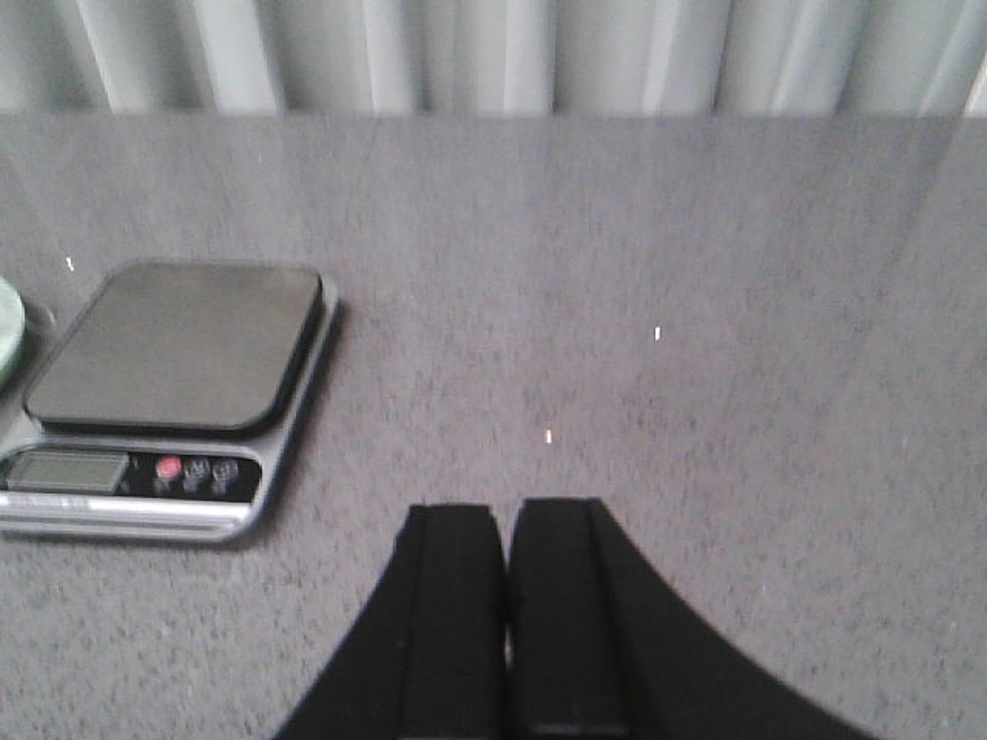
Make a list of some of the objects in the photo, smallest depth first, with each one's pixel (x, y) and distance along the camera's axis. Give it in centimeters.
1. silver digital kitchen scale: [170, 409], 39.9 cm
2. white curtain: [486, 57], 72.9 cm

